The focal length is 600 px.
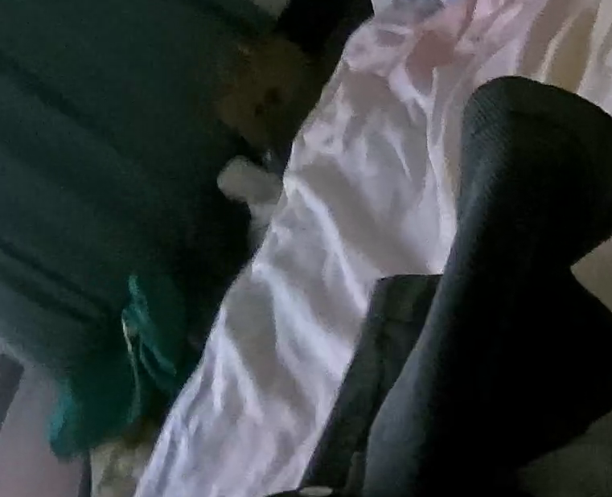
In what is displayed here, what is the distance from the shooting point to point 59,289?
5.236ft

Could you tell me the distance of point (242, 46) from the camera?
1.947m

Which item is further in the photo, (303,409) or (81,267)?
(81,267)

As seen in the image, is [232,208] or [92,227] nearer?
[232,208]

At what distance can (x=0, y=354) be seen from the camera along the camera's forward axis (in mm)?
1678

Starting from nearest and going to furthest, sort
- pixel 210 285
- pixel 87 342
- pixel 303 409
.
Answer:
pixel 303 409 < pixel 210 285 < pixel 87 342

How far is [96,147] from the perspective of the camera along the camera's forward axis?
1702 mm

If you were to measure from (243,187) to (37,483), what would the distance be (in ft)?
3.342

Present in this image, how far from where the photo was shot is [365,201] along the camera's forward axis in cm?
49.8

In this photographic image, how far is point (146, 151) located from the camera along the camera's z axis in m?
1.758

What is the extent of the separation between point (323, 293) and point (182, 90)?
60.27 inches

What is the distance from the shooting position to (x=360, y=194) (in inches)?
20.26

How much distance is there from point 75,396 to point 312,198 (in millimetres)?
1108

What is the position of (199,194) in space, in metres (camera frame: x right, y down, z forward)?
(-0.322, -0.166, 1.785)

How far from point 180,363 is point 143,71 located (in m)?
0.996

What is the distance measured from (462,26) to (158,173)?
4.447 feet

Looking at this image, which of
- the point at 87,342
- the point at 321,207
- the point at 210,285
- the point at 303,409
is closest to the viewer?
the point at 303,409

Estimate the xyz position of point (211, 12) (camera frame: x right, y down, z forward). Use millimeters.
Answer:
(-341, -810, 1934)

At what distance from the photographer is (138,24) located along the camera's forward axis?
182.5 centimetres

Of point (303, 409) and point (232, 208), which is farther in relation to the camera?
point (232, 208)

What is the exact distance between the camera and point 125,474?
1315 millimetres

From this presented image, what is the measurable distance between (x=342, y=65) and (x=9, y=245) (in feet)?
4.020

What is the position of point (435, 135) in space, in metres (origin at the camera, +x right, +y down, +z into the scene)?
(0.094, -0.085, 0.434)
